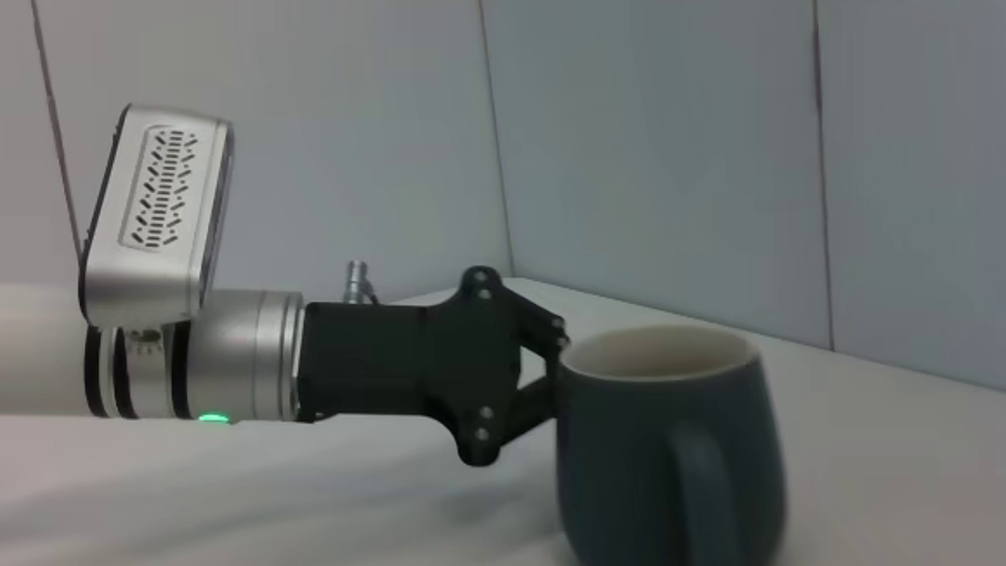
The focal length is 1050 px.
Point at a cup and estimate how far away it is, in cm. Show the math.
Pixel: (670, 460)
Edge pixels: (558, 469), (783, 462)
Span in pixels = sqrt((783 - 558)^2 + (469 - 462)^2) = 225 px
Actual span ≈ 8.8 cm
Depth = focal length * actual span / span in pixels = 1050 * 8.8 / 225 = 41.1 cm
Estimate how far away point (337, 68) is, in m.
0.915
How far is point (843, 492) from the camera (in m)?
0.482
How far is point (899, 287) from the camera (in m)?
0.628
